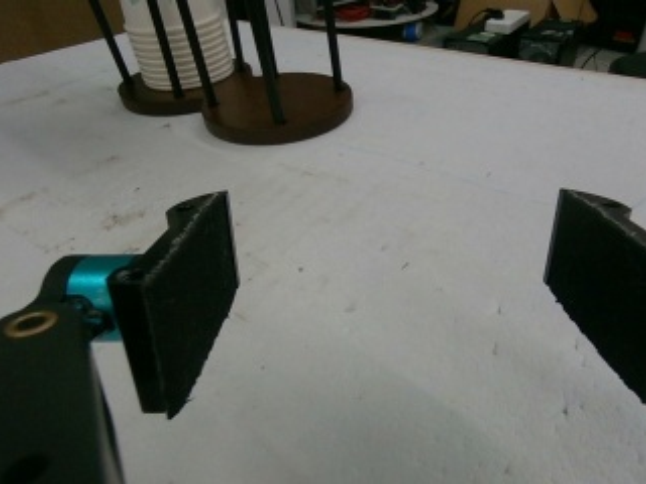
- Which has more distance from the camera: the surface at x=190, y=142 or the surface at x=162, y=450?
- The surface at x=190, y=142.
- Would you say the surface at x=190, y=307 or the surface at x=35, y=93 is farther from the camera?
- The surface at x=35, y=93.
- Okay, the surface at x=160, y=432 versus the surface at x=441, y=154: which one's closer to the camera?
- The surface at x=160, y=432.
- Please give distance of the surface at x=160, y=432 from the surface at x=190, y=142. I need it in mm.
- ~205 mm.
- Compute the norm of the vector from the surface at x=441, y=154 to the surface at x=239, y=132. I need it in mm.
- ~127 mm.
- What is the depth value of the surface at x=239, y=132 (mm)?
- ~283 mm.
